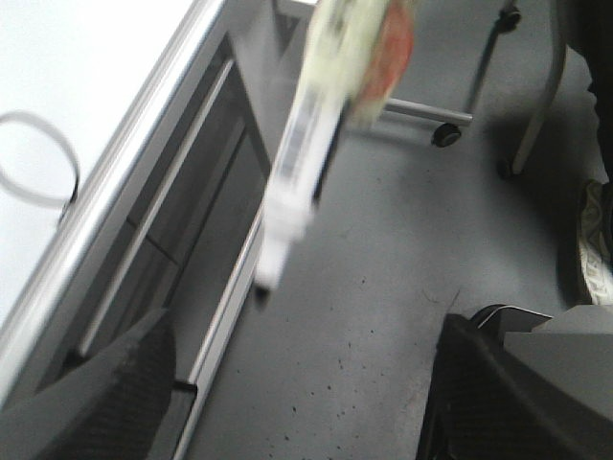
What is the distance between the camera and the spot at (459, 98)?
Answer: 1242 millimeters
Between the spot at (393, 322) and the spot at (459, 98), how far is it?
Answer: 617 millimeters
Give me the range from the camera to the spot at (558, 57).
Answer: 850 millimeters
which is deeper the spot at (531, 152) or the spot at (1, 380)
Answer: the spot at (531, 152)
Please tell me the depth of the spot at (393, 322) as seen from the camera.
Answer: 1018 millimeters
